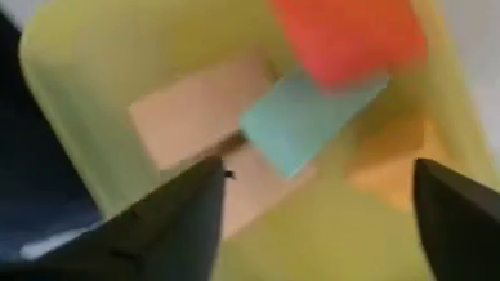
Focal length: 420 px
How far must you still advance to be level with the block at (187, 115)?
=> 5.0 centimetres
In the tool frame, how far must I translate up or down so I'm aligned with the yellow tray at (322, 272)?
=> Down: 9.1 centimetres
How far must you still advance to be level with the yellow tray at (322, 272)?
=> 6.3 centimetres
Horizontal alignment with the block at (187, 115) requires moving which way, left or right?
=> Left
